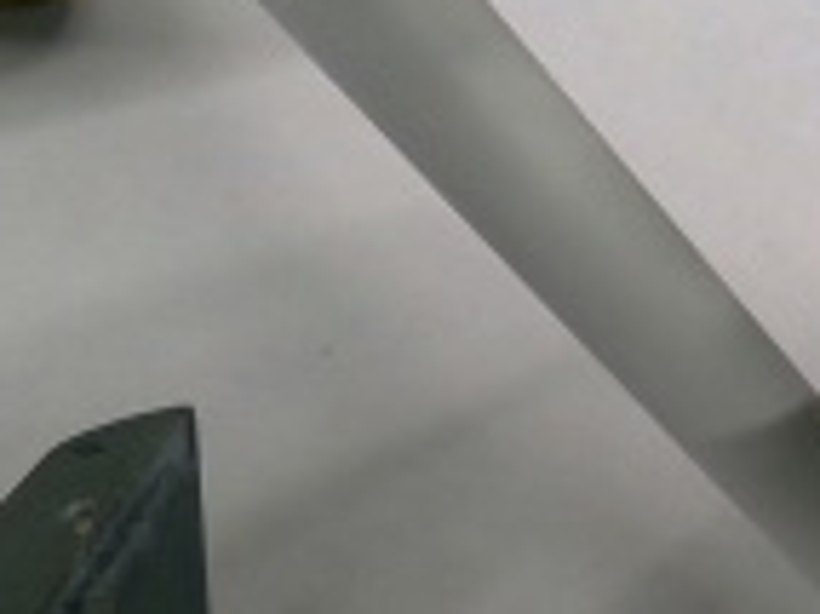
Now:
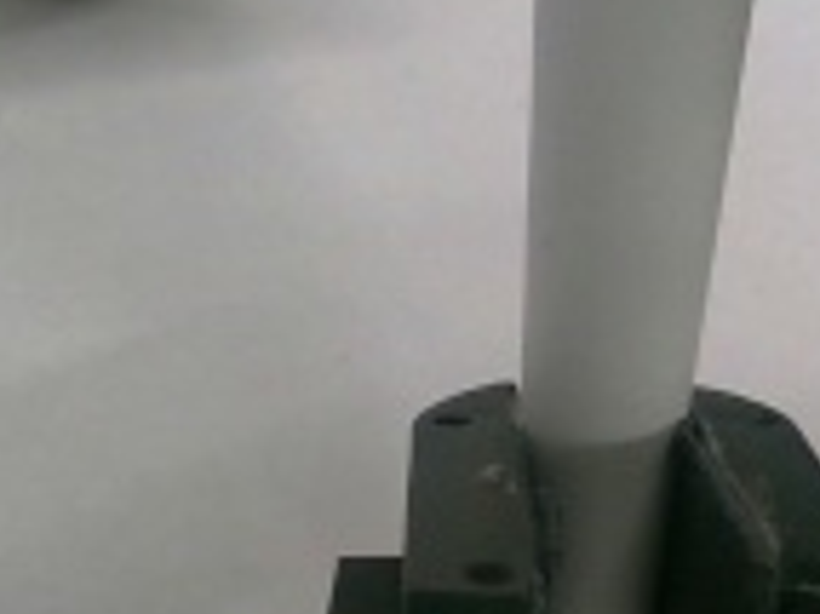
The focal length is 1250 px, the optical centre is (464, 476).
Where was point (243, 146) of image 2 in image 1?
[213, 162]
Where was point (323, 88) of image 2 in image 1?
[292, 99]
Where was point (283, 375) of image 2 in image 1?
[263, 373]
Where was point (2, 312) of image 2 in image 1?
out of view
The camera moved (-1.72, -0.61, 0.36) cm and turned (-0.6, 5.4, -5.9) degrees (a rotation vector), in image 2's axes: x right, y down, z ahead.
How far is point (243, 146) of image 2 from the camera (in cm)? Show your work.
Match in image 1: (213, 162)
Lens distortion: small
Corrected for the turn = (213, 162) rotated by (0.6, -5.4, 5.9) degrees = (123, 110)
Shift in x = 123 − 243 = -120 px
Pixels from centre = 123 − 464 = -341 px
Depth = (focal length × move right − pixels from centre × move ahead) / shift = (1250 × (-1.72) − (-341) × 0.36) / (-120) = (-2150 − (-122.76)) / (-120) = -2027.24 / (-120) = 16.9 cm
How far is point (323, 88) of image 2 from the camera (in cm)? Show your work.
Match in image 1: (292, 99)
Lens distortion: small
Corrected for the turn = (292, 99) rotated by (0.6, -5.4, 5.9) degrees = (211, 56)
Shift in x = 211 − 323 = -112 px
Pixels from centre = 211 − 464 = -253 px
Depth = (focal length × move right − pixels from centre × move ahead) / shift = (1250 × (-1.72) − (-253) × 0.36) / (-112) = (-2150 − (-91.08)) / (-112) = -2058.92 / (-112) = 18.4 cm
